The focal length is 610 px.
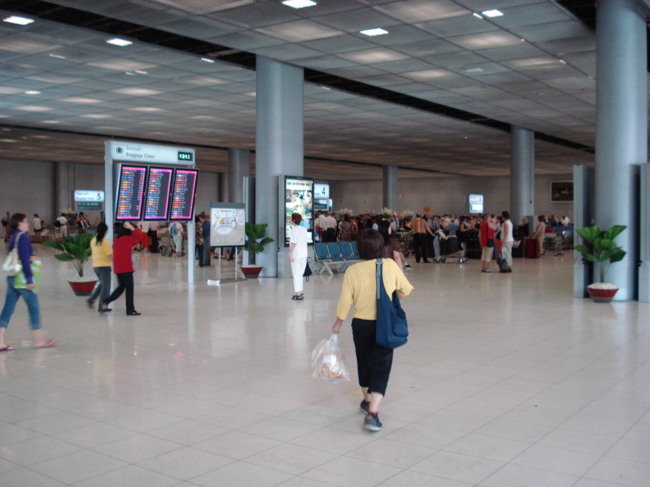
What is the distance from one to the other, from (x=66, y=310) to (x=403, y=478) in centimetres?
792

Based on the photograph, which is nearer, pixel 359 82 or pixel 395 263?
pixel 395 263

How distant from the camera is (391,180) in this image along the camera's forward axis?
130 ft

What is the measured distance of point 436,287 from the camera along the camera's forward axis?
43.1ft

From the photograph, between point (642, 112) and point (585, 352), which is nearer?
point (585, 352)

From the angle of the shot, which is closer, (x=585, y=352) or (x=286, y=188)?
(x=585, y=352)

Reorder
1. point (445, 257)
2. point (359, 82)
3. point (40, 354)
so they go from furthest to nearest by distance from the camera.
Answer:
1. point (445, 257)
2. point (359, 82)
3. point (40, 354)

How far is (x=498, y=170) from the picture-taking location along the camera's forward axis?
42688 millimetres

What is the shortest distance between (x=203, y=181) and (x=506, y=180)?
2278 centimetres

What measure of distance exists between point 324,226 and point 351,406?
18426 millimetres

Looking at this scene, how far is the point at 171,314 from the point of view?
9.40 m

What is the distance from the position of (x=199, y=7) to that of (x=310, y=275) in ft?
22.1

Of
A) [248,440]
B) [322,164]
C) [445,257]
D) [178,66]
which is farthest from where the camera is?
[322,164]

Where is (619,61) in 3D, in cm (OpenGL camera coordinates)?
(515, 319, -1064)

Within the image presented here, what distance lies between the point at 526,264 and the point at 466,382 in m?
15.1

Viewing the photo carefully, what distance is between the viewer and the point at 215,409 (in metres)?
4.69

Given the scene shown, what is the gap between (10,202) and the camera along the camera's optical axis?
36.5 metres

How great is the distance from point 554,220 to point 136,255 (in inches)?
898

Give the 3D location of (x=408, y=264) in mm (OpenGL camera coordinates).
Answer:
(2524, -627, -18516)

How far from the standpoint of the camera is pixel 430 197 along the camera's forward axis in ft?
162

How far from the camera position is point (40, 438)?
160 inches

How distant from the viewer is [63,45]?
12484 millimetres

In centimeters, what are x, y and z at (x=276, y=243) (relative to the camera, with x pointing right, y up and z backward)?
(-118, 0, -1479)
